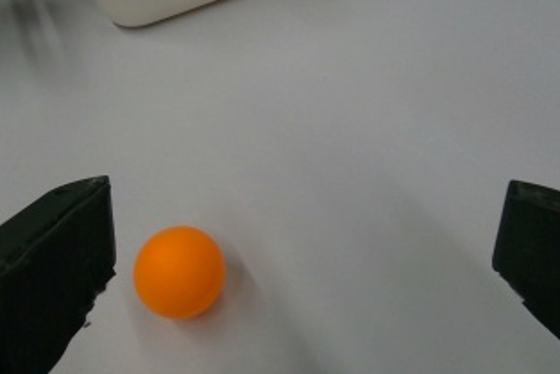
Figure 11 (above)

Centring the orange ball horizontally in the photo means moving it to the right.
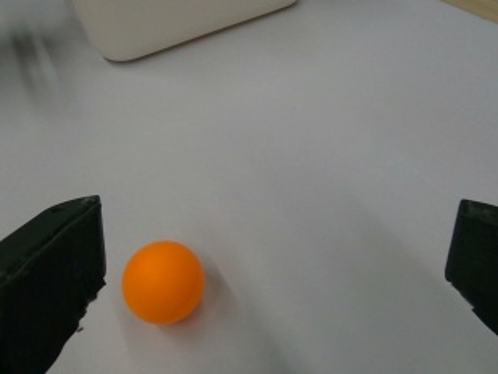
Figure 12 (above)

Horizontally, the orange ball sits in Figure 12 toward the left.
